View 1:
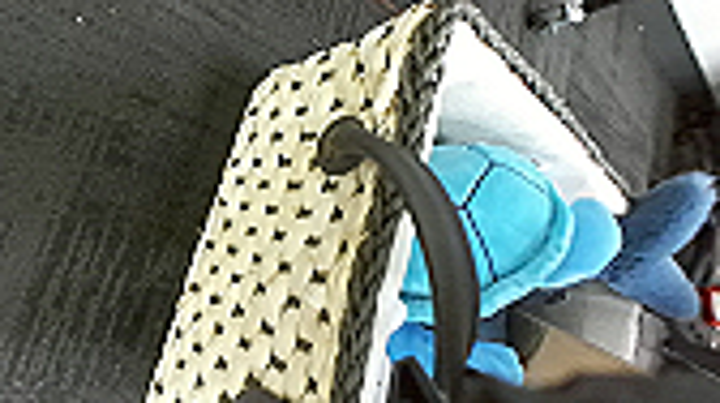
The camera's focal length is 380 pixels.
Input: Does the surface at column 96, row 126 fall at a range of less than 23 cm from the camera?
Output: No
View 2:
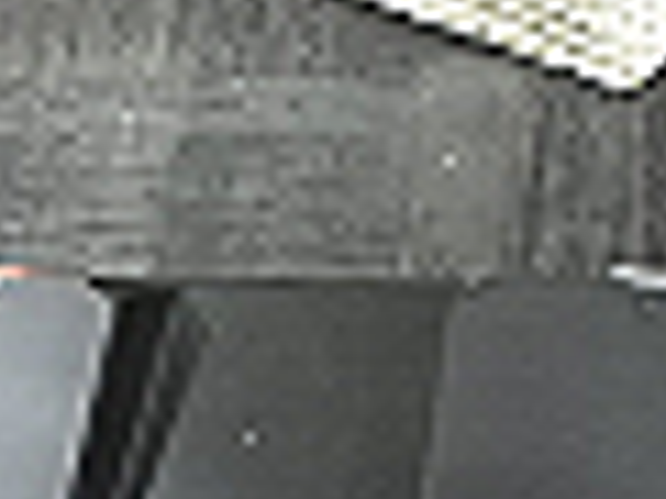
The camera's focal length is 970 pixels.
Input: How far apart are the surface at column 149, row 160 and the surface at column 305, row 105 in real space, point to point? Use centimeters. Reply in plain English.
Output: distance from the surface at column 149, row 160 to the surface at column 305, row 105 is roughly 15.6 cm
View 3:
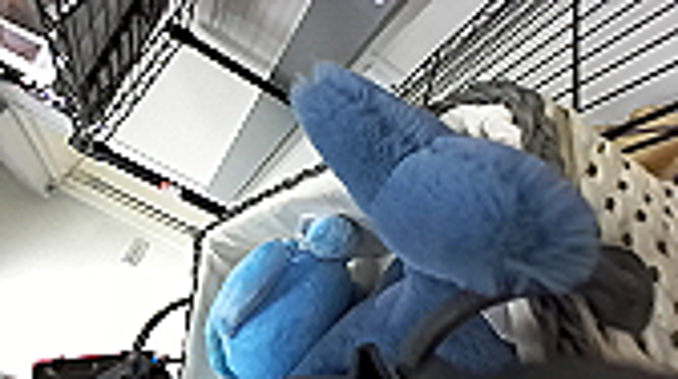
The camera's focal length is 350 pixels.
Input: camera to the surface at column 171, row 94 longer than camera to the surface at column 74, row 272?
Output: No
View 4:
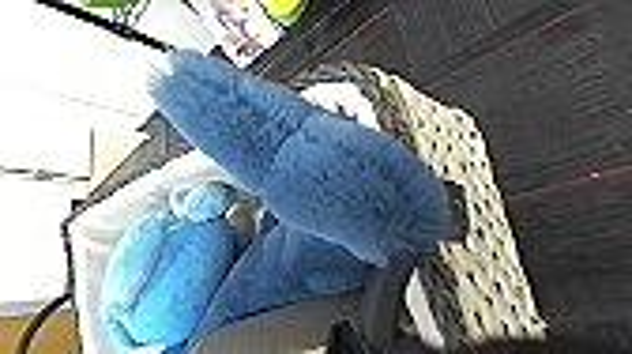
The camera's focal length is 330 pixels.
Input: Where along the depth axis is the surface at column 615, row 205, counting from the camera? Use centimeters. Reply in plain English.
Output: The surface at column 615, row 205 appears at a camera distance of 54.7 cm.
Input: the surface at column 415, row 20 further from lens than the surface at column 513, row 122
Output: Yes
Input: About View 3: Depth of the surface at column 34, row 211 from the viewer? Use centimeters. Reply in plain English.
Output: The range from the camera to the surface at column 34, row 211 is 244.7 cm.
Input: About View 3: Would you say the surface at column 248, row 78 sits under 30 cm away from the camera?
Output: No
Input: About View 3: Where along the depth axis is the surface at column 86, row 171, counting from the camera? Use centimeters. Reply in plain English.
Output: The depth of the surface at column 86, row 171 is 260.4 cm.
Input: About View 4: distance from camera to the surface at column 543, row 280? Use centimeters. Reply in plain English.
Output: The camera sees the surface at column 543, row 280 at a depth of 60.4 cm.
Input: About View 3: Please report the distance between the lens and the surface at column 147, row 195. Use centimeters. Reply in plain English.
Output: The camera depth at the surface at column 147, row 195 is 272.6 cm.
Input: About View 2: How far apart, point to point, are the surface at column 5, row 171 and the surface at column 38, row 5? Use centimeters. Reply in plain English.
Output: The straight-line distance between the surface at column 5, row 171 and the surface at column 38, row 5 is 17.4 cm.
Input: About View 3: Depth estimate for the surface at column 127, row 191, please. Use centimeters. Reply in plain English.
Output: The surface at column 127, row 191 sits 267.9 cm from the camera.
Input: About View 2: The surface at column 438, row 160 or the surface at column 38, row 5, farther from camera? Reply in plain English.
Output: Looking at the surface at column 438, row 160 and the surface at column 38, row 5, the one further back is the surface at column 38, row 5.
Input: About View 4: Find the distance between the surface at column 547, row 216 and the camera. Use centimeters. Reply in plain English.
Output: The range from the camera to the surface at column 547, row 216 is 61.2 cm.
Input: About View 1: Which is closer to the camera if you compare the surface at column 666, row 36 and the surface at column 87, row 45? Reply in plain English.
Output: Of the surface at column 666, row 36 and the surface at column 87, row 45, the lower depth value goes to the surface at column 87, row 45.
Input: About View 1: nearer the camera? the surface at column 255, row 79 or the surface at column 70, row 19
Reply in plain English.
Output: Of the surface at column 255, row 79 and the surface at column 70, row 19, the lower depth value goes to the surface at column 70, row 19.
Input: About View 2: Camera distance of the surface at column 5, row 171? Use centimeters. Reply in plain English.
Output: The distance between the lens and the surface at column 5, row 171 is 95.1 cm.
